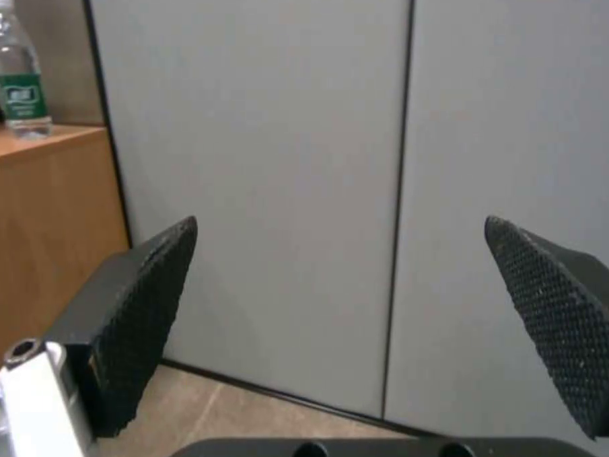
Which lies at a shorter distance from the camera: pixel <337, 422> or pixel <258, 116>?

pixel <258, 116>

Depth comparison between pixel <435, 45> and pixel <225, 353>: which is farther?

pixel <225, 353>

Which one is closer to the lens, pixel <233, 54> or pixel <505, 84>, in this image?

pixel <505, 84>

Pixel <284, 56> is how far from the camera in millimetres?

480

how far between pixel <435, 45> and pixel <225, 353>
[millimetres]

616

